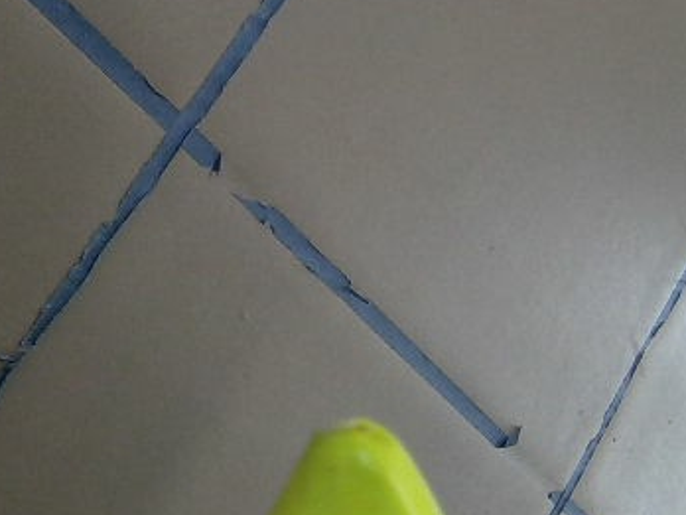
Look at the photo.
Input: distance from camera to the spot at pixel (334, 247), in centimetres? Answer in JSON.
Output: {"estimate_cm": 43.1}
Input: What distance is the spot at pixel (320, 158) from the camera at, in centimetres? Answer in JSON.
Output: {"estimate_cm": 41.3}
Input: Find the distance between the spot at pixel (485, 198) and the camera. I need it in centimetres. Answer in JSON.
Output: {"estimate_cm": 49.7}
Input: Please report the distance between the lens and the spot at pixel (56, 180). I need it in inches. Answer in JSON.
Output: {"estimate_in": 12.9}
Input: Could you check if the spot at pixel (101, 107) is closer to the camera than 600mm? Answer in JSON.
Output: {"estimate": true}
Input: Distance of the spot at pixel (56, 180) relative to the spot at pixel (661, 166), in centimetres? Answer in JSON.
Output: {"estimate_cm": 41.5}
